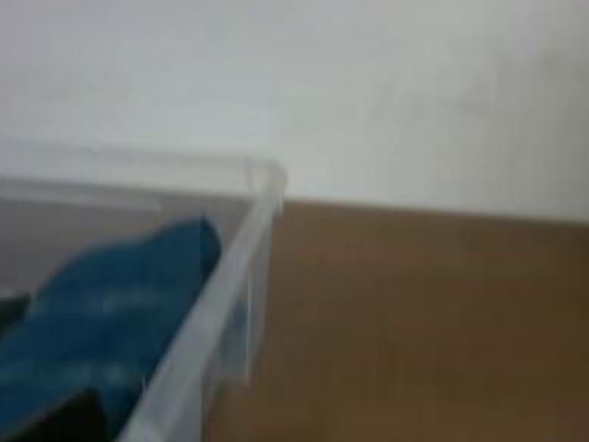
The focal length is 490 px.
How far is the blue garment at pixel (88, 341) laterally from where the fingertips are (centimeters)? 13.9 centimeters left
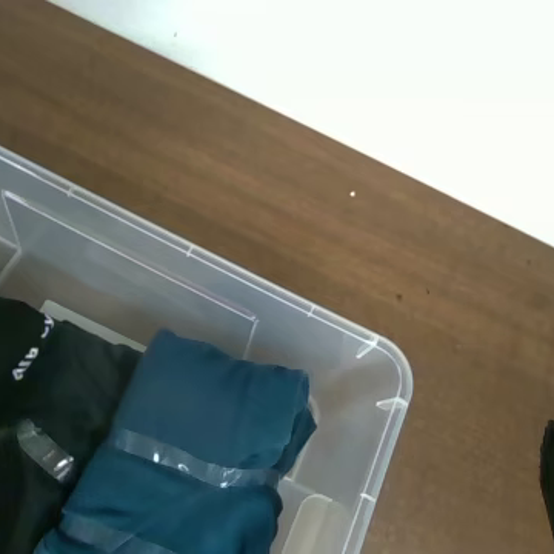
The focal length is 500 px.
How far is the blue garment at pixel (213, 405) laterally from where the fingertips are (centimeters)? 3.2 centimeters left
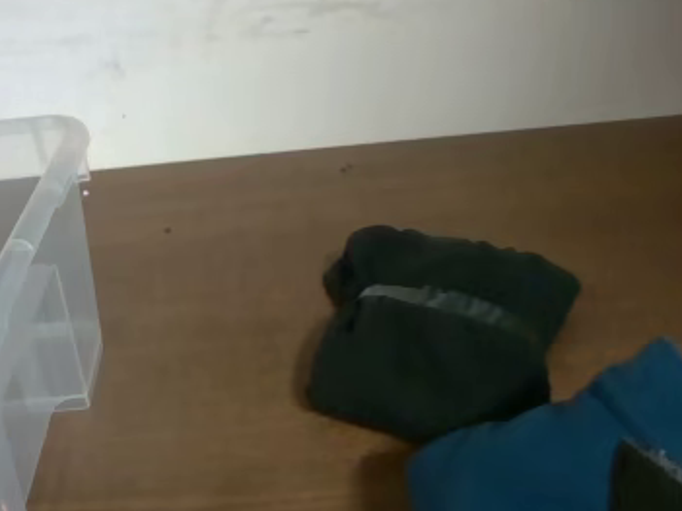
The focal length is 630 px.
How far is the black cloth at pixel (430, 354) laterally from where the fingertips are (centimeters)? 8.5 centimeters right
